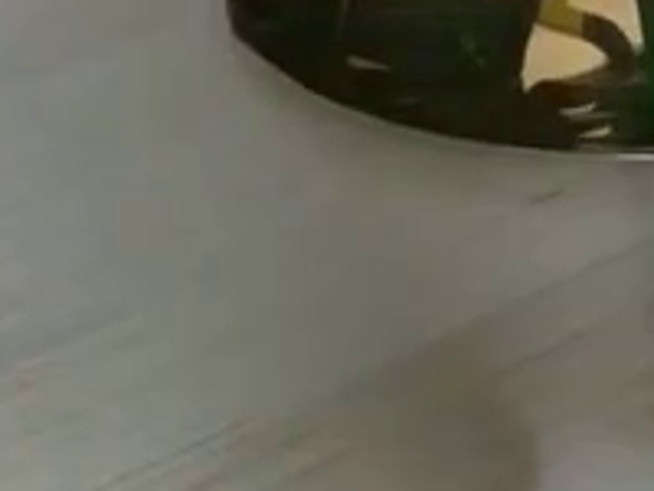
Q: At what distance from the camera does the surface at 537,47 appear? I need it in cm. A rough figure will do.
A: Somewhere near 9 cm.
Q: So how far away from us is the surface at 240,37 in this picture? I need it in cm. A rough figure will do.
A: Roughly 9 cm.
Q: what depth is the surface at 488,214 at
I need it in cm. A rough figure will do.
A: Approximately 10 cm.
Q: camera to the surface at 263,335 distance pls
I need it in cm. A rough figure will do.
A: The depth is 10 cm.
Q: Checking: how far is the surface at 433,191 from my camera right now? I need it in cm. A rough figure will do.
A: That's 9 cm.
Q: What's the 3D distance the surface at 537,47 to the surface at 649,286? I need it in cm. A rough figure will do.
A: Just about 3 cm.
